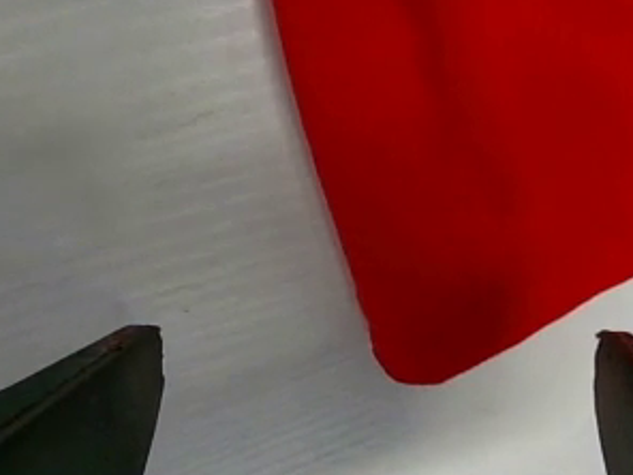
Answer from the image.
depth of pixel (31, 5) = 13.3 centimetres
excess range of pixel (60, 234) relative to pixel (616, 373) = 2.6 centimetres
the flattened t-shirt at (548, 54) range from camera = 15.6 centimetres
pixel (52, 262) depth (from camera) = 15.6 centimetres
the flattened t-shirt at (548, 54)–pixel (576, 144) distance = 2.1 centimetres
